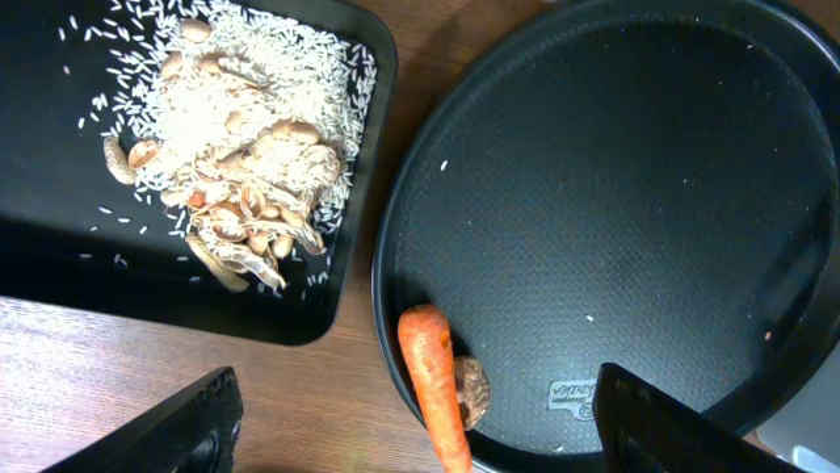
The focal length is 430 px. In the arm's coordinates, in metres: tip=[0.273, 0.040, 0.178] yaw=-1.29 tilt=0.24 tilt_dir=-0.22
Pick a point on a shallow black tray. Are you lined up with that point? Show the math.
Shallow black tray: at (57, 181)
Spot straight below the gripper: (387, 224)
Gap right in the image ≈ -0.190 m
Gap up in the image ≈ 0.026 m
Image right, in the arm's axes = (cos(yaw), sin(yaw)) = (cos(-1.29), sin(-1.29)) = (0.277, -0.961)
Image up, in the arm's axes = (-sin(yaw), cos(yaw)) = (0.961, 0.277)
Move = gap right × image right + gap up × image up = -0.190 × (0.277, -0.961) + 0.026 × (0.961, 0.277) = (-0.028, 0.190) m
Target = tip + move = (0.273, 0.040) + (-0.028, 0.190) = (0.245, 0.230) m
Distance to move = √((-0.028)² + 0.190²) = 0.192 m
Lined up (within 0.02 m)? 0.192 ≥ 0.02, so no
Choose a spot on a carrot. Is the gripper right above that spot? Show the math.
Carrot: at (424, 326)
Spot straight below the gripper: (387, 224)
Gap right in the image ≈ 0.022 m
Gap up in the image ≈ -0.062 m
Image right, in the arm's axes = (cos(yaw), sin(yaw)) = (cos(-1.29), sin(-1.29)) = (0.277, -0.961)
Image up, in the arm's axes = (-sin(yaw), cos(yaw)) = (0.961, 0.277)
Move = gap right × image right + gap up × image up = 0.022 × (0.277, -0.961) + (-0.062) × (0.961, 0.277) = (-0.053, -0.038) m
Target = tip + move = (0.273, 0.040) + (-0.053, -0.038) = (0.220, 0.002) m
Distance to move = √((-0.053)² + (-0.038)²) = 0.065 m
Lined up (within 0.02 m)? 0.065 ≥ 0.02, so no
